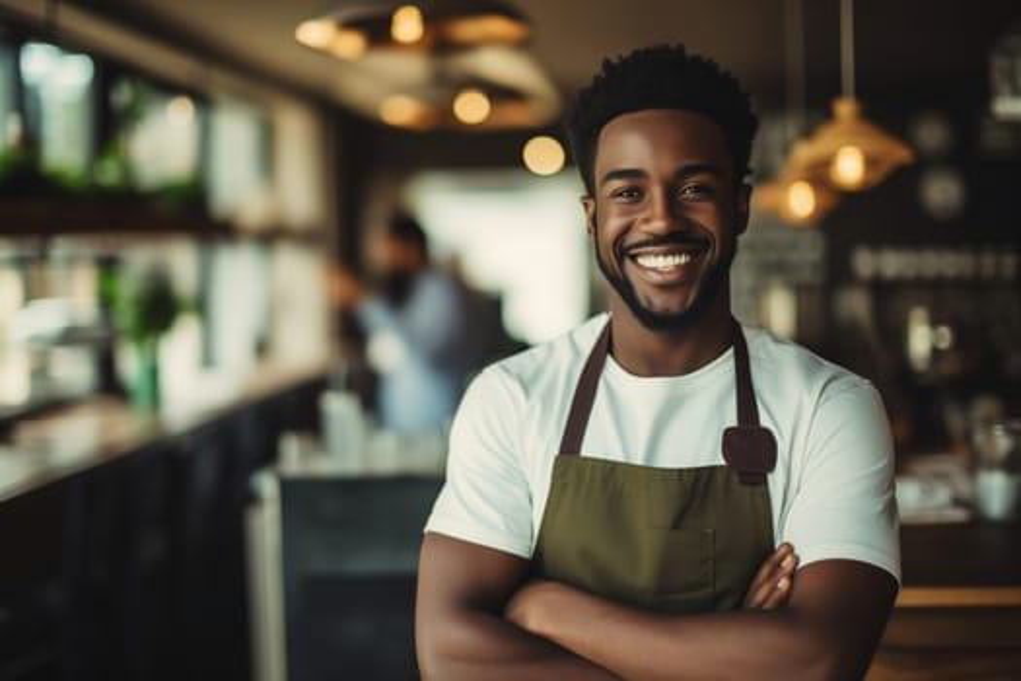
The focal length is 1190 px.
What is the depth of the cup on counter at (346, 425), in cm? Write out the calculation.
Opposite edges: (343, 390), (350, 470)
Actual size ≈ 25.8 cm
Apparent size = √((350 − 343)² + (470 − 390)²) = 80 px
Distance = focal length × actual size / apparent size = 1190 × 25.8 / 80 = 383.8 cm
